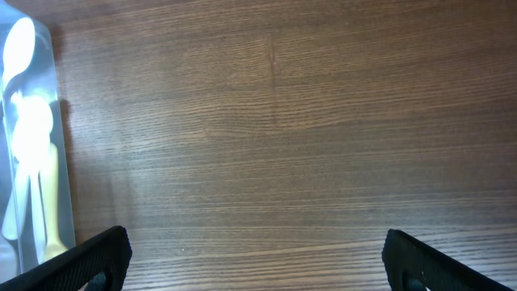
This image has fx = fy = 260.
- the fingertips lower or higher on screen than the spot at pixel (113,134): Lower
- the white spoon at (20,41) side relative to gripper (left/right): Left
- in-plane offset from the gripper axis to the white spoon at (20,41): Left by 24.8 cm / up by 5.6 cm
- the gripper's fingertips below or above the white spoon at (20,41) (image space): Below
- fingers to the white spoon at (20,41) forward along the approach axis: 21.9 cm
